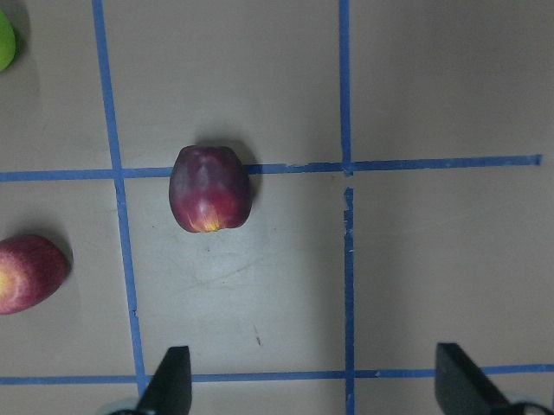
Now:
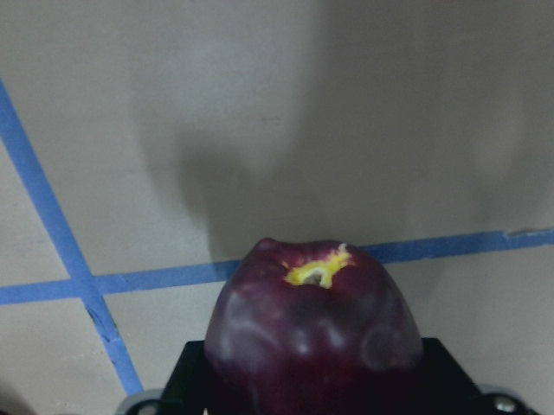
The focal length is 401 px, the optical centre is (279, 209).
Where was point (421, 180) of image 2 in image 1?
[253, 138]
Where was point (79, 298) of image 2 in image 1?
[112, 179]
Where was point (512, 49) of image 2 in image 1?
[279, 94]
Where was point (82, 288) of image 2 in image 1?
[115, 174]
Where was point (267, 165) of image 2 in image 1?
[197, 126]
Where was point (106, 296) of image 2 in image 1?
[124, 179]
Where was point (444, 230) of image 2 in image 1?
[263, 161]
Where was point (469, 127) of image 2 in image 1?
[268, 120]
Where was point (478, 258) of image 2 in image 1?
[278, 175]
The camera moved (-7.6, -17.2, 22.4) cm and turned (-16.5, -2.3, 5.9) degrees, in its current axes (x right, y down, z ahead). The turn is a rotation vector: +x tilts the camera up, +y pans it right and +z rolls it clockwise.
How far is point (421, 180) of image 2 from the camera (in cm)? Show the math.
Same point in image 1: (253, 138)
Lens distortion: small
Corrected for the turn = (253, 138) rotated by (16.5, 2.3, -5.9) degrees = (253, 12)
Shift in x = 253 - 421 = -168 px
Pixels from centre = 253 - 279 = -26 px
Depth = (focal length × move right - pixels from centre × move ahead) / shift = (401 × (-7.6) - (-26) × 22.4) / (-168) = (-3047.6 - (-582.4)) / (-168) = -2465.2 / (-168) = 14.7 cm
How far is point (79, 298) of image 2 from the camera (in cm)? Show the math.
Same point in image 1: (112, 179)
Lens distortion: small
Corrected for the turn = (112, 179) rotated by (16.5, 2.3, -5.9) degrees = (113, 77)
Shift in y = 77 - 298 = -221 px
Pixels from centre = 77 - 209 = -132 px
Depth = (focal length × move down - pixels from centre × move ahead) / shift = (401 × (-17.2) - (-132) × 22.4) / (-221) = (-6897.2 - (-2956.8)) / (-221) = -3940.4 / (-221) = 17.8 cm
